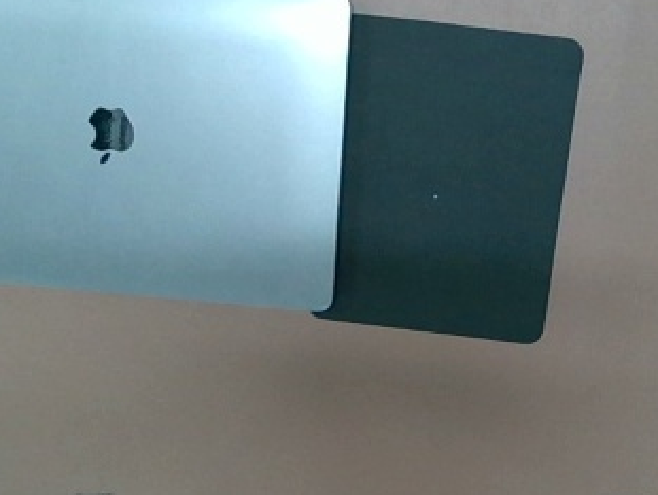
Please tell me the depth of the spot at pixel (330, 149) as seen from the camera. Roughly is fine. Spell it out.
Fifty-four centimetres.
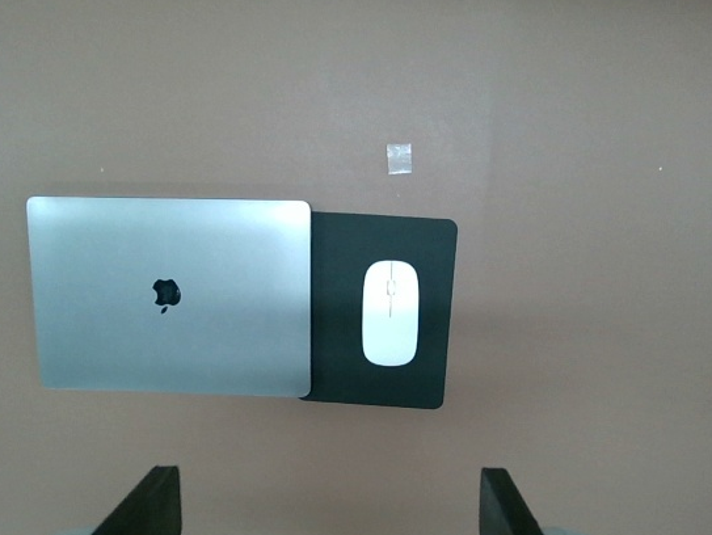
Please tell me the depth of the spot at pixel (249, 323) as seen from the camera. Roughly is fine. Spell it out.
Fifty-four centimetres.
